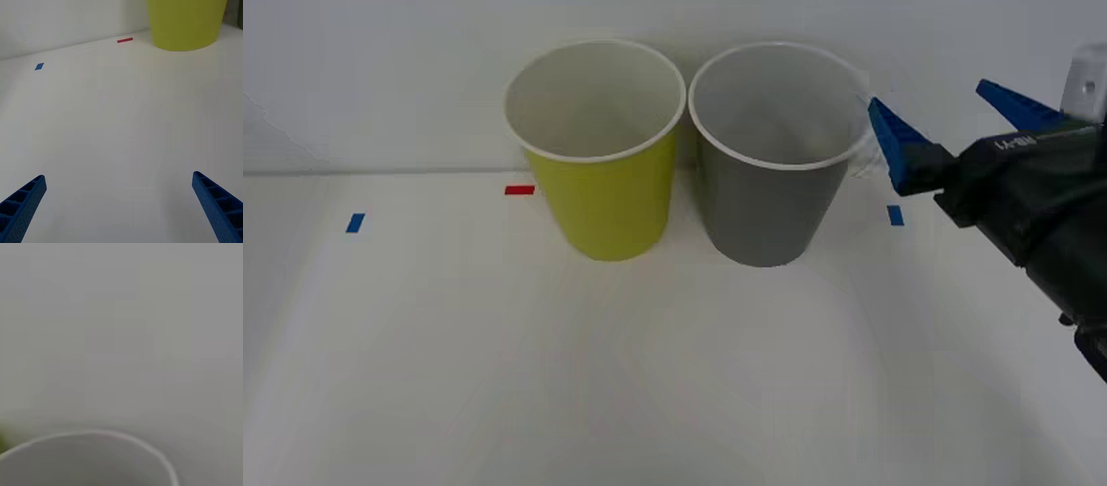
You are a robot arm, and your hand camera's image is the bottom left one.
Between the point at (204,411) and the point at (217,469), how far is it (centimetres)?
7.6 cm or so.
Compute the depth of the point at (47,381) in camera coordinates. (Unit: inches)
Somewhere near 14.7 in.
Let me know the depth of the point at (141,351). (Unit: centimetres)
Maybe 33.4 cm.
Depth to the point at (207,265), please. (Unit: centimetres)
Looks like 30.1 cm.
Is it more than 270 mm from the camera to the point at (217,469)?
yes
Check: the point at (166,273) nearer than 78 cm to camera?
yes
